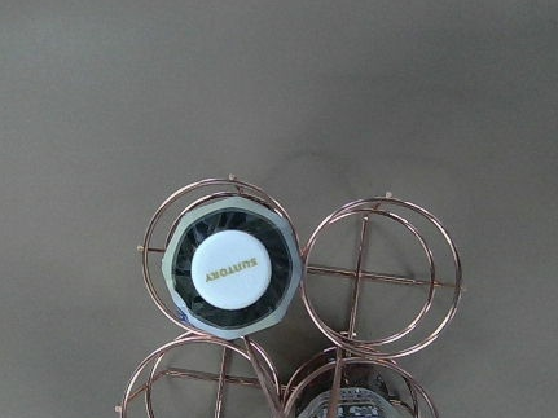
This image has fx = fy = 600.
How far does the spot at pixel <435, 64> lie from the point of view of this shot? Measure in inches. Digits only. 17.7
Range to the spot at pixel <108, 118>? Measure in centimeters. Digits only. 45.0
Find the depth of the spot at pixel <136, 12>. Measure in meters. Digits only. 0.458
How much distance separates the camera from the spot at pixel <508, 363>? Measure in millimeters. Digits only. 428
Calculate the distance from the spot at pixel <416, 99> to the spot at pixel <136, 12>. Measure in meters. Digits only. 0.217
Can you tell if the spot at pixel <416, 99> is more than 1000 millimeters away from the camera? no
